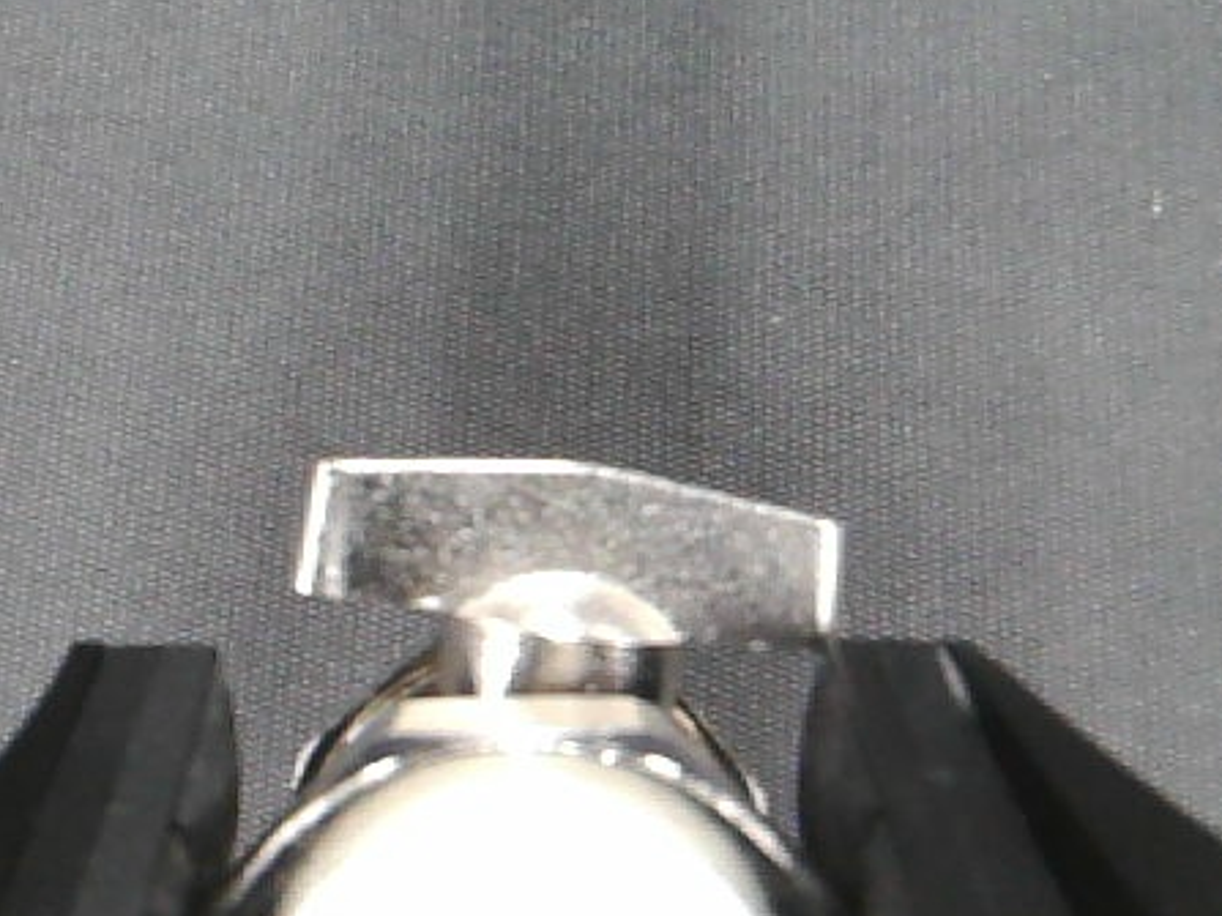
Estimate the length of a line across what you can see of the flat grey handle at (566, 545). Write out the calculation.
Actual span: about 4.4 cm
Edges: (305, 513), (836, 580)
Apparent span = sqrt((836 - 305)^2 + (580 - 513)^2) = 535 px
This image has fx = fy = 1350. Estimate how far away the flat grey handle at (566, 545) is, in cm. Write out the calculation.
Distance from the camera = focal length * actual span / apparent span = 1350 * 4.4 / 535 = 11.1 cm
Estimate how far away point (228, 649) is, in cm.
26.7
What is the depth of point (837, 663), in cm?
10.6
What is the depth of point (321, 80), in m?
0.291
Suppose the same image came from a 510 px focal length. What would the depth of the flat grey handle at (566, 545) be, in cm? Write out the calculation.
Distance from the camera = focal length * actual span / apparent span = 510 * 4.4 / 535 = 4.2 cm
